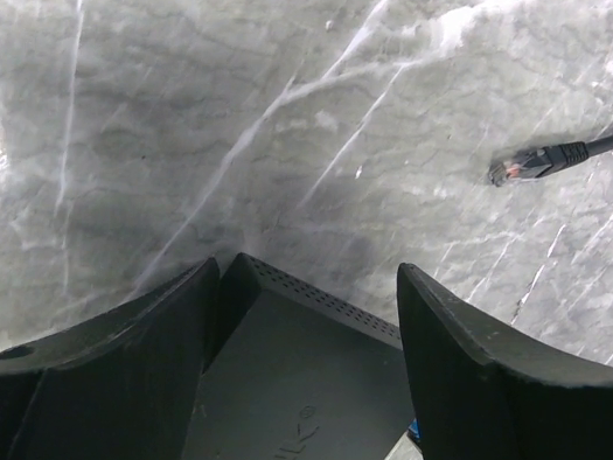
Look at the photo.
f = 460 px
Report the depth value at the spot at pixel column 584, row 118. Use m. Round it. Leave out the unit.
0.20
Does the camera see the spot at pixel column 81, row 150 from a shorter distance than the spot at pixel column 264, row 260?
yep
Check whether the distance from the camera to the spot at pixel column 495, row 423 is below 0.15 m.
yep
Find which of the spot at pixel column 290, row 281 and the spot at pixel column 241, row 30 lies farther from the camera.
spot at pixel column 290, row 281
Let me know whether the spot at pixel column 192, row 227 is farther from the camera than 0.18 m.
nope
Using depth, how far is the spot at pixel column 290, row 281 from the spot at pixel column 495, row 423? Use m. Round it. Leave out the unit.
0.10
